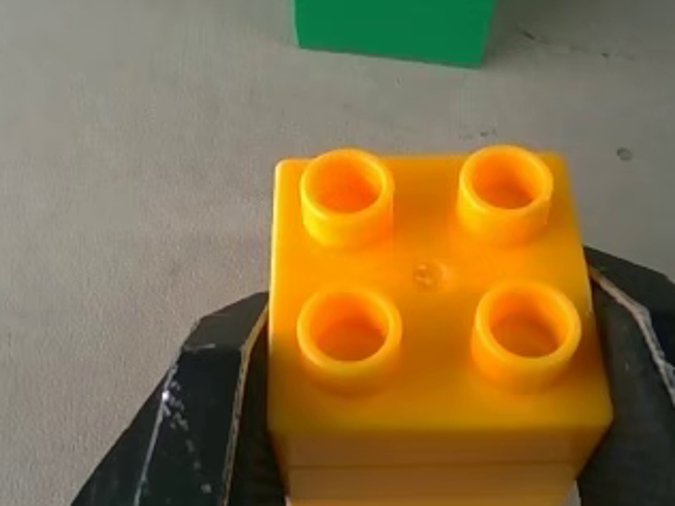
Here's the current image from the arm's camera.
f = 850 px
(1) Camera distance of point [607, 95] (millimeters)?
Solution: I'd estimate 130 millimeters.
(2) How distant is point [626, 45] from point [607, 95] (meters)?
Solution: I get 0.011 meters.
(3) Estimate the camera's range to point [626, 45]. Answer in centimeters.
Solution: Its depth is about 13.4 centimeters.
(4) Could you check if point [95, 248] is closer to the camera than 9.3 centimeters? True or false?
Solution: False.
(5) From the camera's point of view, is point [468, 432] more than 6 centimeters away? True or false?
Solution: True.
